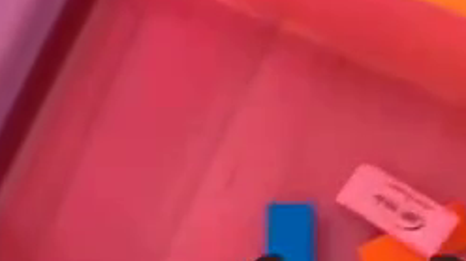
[request] check: width of the pink eraser near (401, 211) < 0.3 inches?
[reply] no
[request] Is the pink eraser near (401, 211) farther from the camera than the pink bin, or is it the other way around?
[reply] the pink bin
[request] I need the length of the pink eraser near (401, 211). I need it in inches.
[reply] 1.9 inches
[request] What depth would a depth sensor at the camera report for the blue eraser near (292, 214) (inches)?
[reply] 10.4 inches
[request] Give me the direct distance from the pink eraser near (401, 211) to the blue eraser near (292, 214). I need it in inches.
[reply] 1.9 inches
